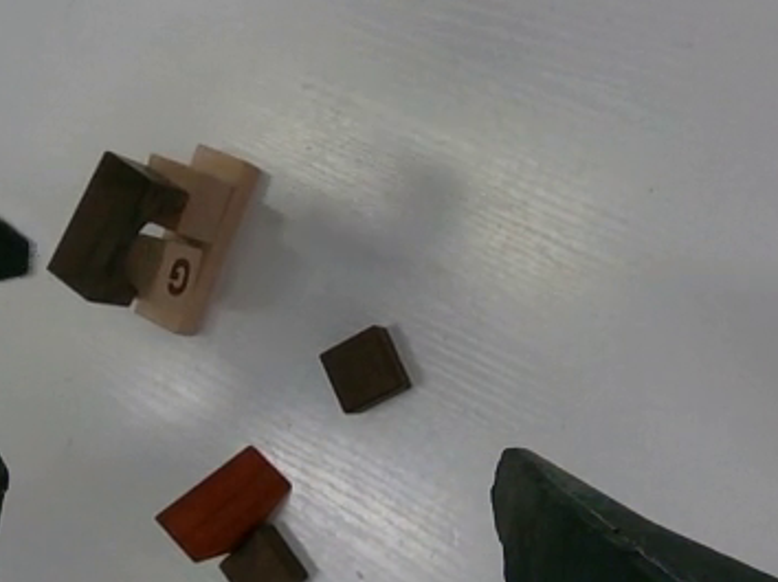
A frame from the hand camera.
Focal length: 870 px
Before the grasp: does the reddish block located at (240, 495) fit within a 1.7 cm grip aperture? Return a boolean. false
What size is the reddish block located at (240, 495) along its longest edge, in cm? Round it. 6 cm
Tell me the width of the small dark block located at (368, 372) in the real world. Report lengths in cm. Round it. 3 cm
